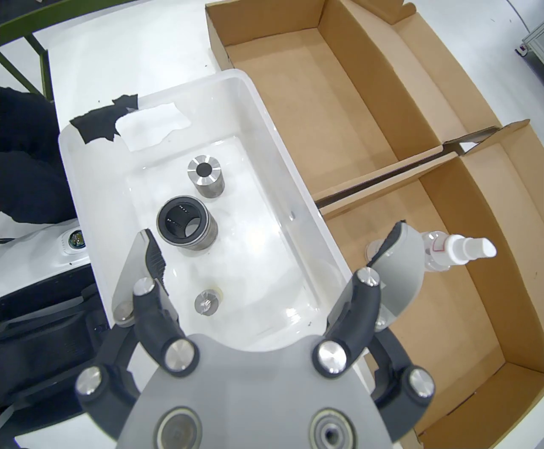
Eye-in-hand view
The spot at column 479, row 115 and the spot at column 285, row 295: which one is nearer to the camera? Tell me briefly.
The spot at column 285, row 295 is nearer the lens.

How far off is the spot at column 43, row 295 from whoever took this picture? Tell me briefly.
It's 477 millimetres away.

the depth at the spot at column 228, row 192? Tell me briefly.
281 millimetres.

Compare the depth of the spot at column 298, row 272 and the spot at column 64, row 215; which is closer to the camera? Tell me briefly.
Pretty sure it's the spot at column 298, row 272.

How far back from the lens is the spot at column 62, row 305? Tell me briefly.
About 555 millimetres.

